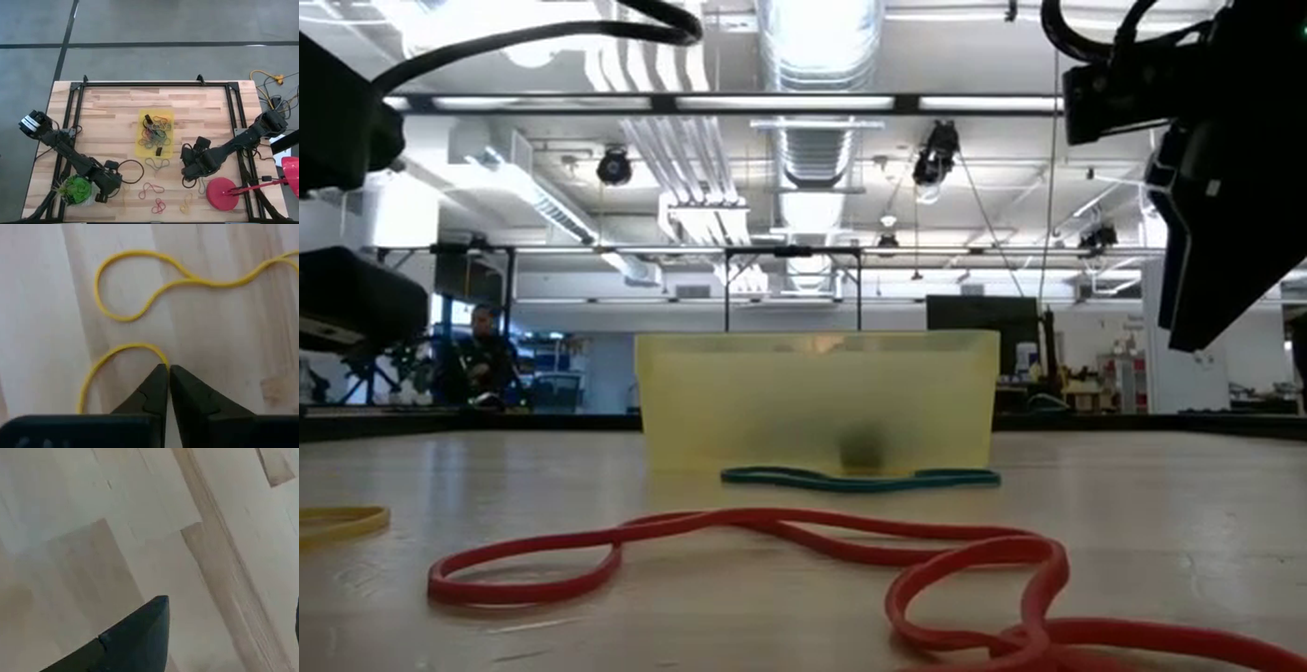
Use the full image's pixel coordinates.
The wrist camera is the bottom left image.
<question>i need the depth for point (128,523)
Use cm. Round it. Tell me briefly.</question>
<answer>Along the camera's viewing axis, point (128,523) is 16 cm out.</answer>
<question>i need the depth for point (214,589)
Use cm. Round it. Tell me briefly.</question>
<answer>Along the camera's viewing axis, point (214,589) is 17 cm out.</answer>
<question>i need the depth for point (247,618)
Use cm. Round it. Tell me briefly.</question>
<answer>Along the camera's viewing axis, point (247,618) is 17 cm out.</answer>
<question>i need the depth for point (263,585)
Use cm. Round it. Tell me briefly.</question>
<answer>Along the camera's viewing axis, point (263,585) is 17 cm out.</answer>
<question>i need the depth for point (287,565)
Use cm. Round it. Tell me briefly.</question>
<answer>Along the camera's viewing axis, point (287,565) is 18 cm out.</answer>
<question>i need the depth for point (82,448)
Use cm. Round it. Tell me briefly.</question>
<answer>Along the camera's viewing axis, point (82,448) is 16 cm out.</answer>
